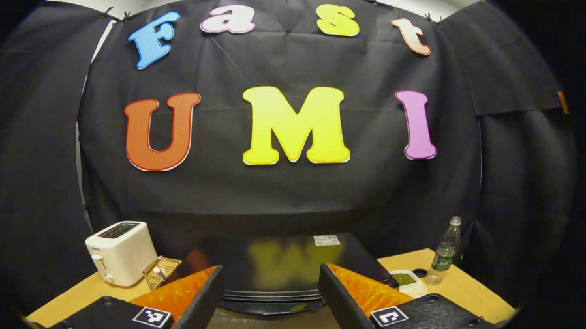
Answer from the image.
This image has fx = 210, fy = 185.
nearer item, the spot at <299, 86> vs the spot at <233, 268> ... the spot at <233, 268>
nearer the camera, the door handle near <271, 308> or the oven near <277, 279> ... the door handle
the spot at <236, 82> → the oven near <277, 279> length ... 661 mm
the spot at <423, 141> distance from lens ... 661 mm
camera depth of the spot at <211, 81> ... 632 mm
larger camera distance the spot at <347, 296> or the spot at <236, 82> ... the spot at <236, 82>
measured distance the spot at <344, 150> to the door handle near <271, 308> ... 559 mm
